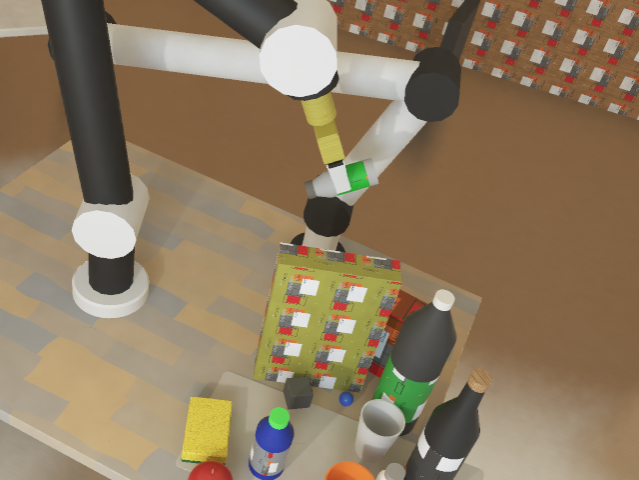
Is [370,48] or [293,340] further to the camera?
[370,48]

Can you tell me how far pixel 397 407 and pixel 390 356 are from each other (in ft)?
0.285

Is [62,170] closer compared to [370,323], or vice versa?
[370,323]

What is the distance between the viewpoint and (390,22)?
152.77 inches

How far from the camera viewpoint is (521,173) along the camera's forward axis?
3.241 meters

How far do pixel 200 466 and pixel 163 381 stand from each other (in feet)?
0.712

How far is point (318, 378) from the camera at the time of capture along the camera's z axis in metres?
1.309

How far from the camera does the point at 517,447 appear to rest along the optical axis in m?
2.121

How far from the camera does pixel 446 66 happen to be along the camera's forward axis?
1.227 metres

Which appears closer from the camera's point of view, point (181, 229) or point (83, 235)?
point (83, 235)

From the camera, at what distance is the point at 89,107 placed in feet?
3.556

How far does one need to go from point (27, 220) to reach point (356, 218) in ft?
4.836

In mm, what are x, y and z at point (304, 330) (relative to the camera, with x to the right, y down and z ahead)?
(-26, 152, 1224)

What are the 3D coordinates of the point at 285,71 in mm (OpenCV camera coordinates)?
(-47, -231, 998)

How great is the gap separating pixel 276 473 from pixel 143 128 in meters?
2.051

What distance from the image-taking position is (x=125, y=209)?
1218mm

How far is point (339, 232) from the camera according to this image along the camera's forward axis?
1.449 m
